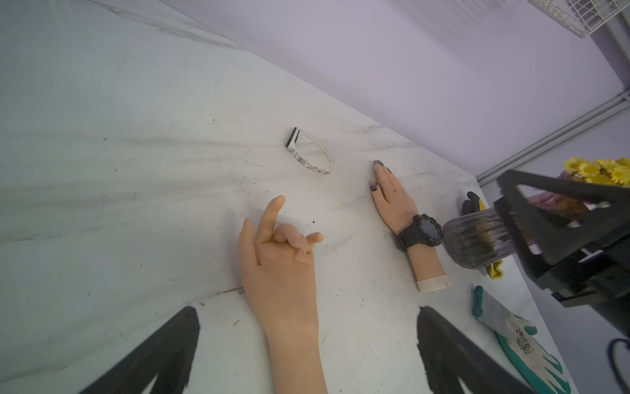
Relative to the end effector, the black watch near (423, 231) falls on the right.
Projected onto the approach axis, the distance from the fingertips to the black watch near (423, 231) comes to 22.9 centimetres.
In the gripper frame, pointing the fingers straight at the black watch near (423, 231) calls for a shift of 18.3 centimetres right and 12.3 centimetres down.
